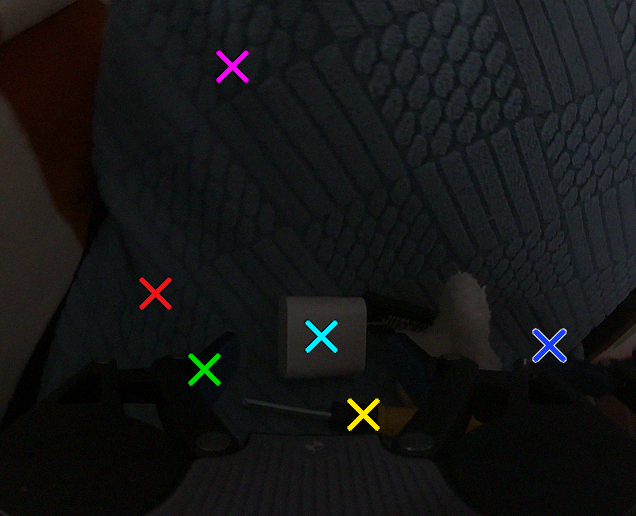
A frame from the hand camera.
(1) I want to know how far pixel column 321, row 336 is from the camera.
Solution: Looks like 17.0 centimetres.
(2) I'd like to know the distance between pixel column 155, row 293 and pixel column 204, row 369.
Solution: Just about 7.2 centimetres.
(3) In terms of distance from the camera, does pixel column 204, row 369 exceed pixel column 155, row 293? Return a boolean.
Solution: false
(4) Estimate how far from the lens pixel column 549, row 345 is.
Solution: 21.8 centimetres.
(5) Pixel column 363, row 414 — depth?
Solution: Pixel column 363, row 414 sits about 16.4 centimetres away.
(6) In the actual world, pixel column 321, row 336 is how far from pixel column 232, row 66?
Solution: roughly 13.0 centimetres
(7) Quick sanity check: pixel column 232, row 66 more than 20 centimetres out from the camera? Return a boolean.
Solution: false
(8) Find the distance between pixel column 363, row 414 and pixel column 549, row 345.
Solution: Straight line: 16.8 centimetres.
